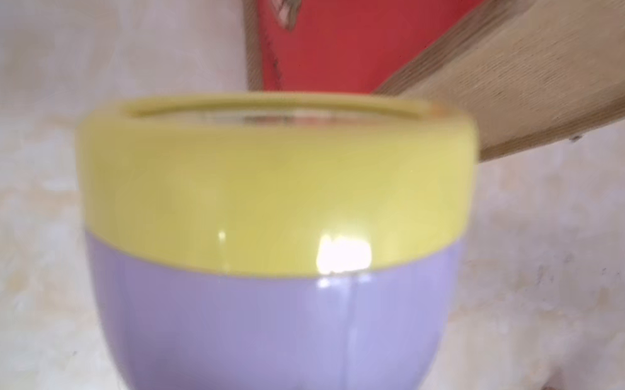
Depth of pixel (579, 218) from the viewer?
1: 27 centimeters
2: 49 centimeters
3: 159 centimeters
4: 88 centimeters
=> 2
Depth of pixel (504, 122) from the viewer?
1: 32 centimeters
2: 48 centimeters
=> 1
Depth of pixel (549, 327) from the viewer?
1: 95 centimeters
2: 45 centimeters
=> 2
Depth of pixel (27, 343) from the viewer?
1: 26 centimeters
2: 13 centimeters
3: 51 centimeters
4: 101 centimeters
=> 1
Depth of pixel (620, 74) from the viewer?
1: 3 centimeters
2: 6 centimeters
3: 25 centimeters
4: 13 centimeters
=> 3
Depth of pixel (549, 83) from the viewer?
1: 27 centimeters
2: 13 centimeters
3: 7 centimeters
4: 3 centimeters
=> 1
